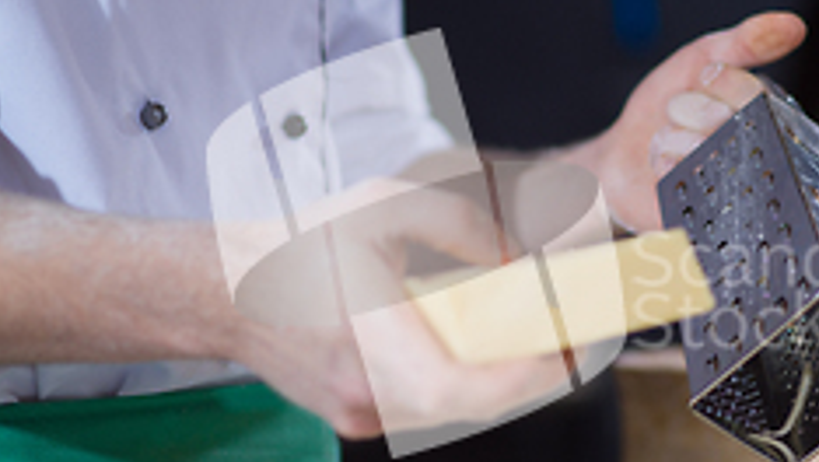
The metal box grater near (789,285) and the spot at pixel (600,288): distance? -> 8.0 cm
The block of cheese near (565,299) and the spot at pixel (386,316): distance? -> 7.8 cm
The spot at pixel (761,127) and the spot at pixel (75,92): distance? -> 32.9 cm
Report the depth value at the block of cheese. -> 104.0 cm
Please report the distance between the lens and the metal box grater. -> 106.8 cm
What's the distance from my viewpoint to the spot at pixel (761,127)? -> 112.1 cm
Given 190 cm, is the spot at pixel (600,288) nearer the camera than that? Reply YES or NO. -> YES
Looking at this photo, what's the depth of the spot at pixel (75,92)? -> 119.1 cm
